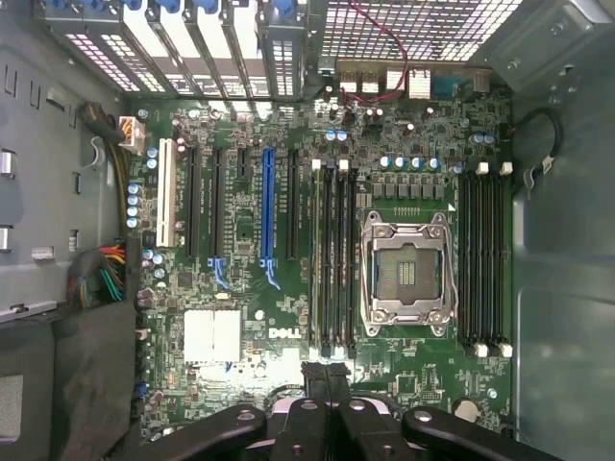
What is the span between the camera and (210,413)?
0.314 meters

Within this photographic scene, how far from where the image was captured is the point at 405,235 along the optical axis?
317 millimetres

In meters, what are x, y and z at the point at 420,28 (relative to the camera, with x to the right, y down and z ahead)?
(0.075, -0.137, 0.249)

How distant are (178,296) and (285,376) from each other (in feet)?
0.371

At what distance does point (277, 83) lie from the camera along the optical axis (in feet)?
0.950

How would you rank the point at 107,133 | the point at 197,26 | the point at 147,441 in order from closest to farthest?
the point at 197,26, the point at 107,133, the point at 147,441

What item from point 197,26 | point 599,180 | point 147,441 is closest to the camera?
point 197,26

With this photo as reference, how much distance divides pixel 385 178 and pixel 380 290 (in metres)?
0.096

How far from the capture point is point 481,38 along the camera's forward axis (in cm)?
26.0

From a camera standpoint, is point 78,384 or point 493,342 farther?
point 493,342

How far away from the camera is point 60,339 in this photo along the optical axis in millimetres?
202

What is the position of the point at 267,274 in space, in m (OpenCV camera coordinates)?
(-0.033, 0.033, 0.316)

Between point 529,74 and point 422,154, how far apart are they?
9.7 cm

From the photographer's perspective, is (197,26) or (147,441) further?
(147,441)

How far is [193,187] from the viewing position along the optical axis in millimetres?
316

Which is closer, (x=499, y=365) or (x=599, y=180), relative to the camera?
(x=599, y=180)

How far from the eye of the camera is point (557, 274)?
10.78 inches

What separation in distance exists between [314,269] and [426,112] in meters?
0.163

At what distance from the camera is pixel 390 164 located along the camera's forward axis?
0.326 metres

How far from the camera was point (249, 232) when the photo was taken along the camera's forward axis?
0.321 m

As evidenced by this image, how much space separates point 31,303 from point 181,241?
0.121 meters

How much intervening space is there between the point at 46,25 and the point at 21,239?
0.125 meters

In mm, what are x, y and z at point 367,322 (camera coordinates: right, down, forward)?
(51, 74, 320)
